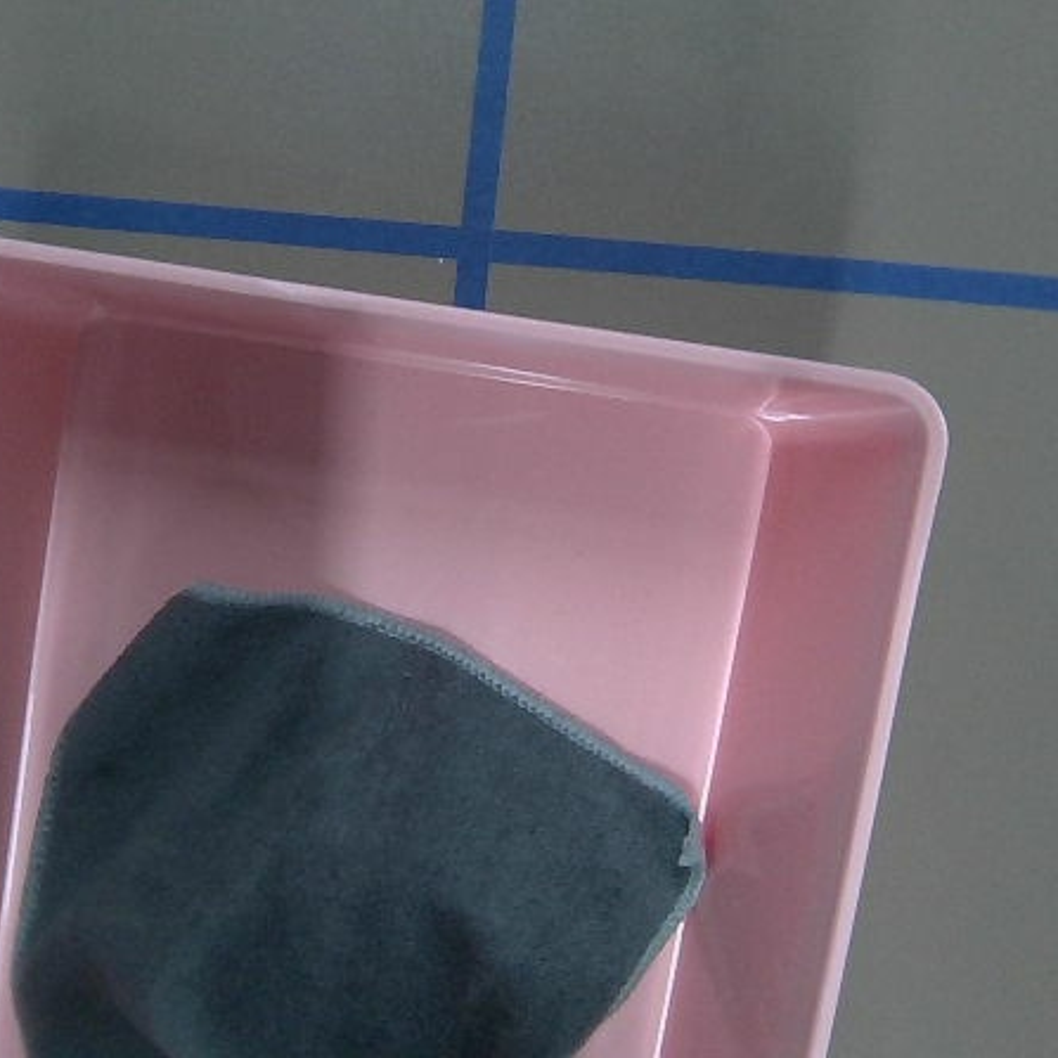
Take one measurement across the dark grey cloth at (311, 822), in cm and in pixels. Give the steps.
Real span ≈ 21.1 cm
Endpoints: (41, 822), (694, 822)
Span in pixels = 694 - 41 = 653 px
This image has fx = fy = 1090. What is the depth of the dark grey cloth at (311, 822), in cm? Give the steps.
Depth = focal length * real span / span in pixels = 1090 * 21.1 / 653 = 35.2 cm
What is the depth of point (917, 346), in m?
0.331
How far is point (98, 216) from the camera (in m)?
0.347
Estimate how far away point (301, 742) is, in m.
0.343
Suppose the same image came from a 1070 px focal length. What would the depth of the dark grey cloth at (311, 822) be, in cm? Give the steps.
Depth = focal length * real span / span in pixels = 1070 * 21.1 / 653 = 34.6 cm
